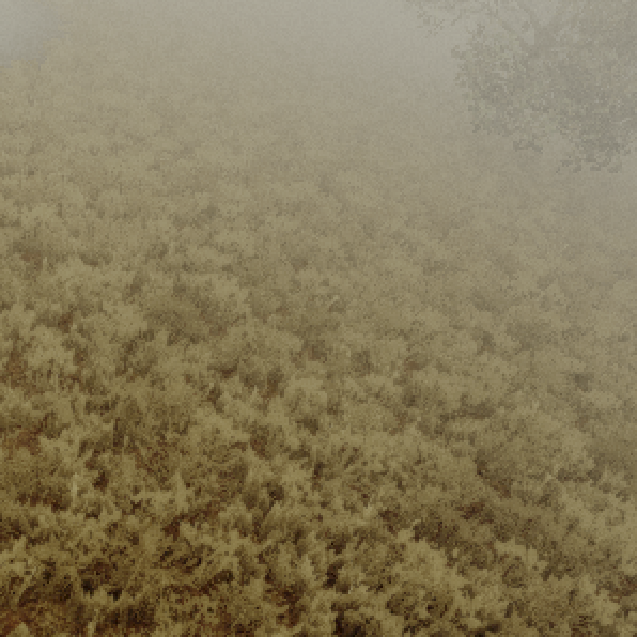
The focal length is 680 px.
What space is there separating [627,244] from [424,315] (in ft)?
31.6

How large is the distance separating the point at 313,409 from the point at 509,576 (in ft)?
8.47

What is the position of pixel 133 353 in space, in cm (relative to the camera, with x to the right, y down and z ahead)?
(-226, 42, 804)

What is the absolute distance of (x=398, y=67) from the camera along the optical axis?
33.5m

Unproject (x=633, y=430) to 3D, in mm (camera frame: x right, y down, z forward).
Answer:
(4034, 1457, 10135)

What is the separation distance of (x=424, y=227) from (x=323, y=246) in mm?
3890

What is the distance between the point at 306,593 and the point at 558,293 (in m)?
9.74

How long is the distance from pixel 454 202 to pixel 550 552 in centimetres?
1167

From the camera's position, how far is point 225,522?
6.43 m

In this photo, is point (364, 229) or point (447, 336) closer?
point (447, 336)

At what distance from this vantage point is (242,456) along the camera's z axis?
7033 mm

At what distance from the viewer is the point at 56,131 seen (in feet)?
37.9

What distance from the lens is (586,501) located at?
8.79 metres

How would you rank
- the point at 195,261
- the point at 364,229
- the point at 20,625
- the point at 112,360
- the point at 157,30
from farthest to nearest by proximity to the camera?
the point at 157,30, the point at 364,229, the point at 195,261, the point at 112,360, the point at 20,625

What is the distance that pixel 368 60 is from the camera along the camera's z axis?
108 feet

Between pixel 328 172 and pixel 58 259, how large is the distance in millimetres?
8260

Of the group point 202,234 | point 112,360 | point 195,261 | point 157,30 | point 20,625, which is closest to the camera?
point 20,625

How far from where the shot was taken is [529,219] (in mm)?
18241

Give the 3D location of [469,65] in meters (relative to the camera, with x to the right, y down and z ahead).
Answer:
(4.84, -8.56, 24.15)

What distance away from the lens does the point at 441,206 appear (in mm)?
16206

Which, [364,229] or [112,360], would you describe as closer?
[112,360]

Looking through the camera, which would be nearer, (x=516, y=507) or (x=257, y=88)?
(x=516, y=507)
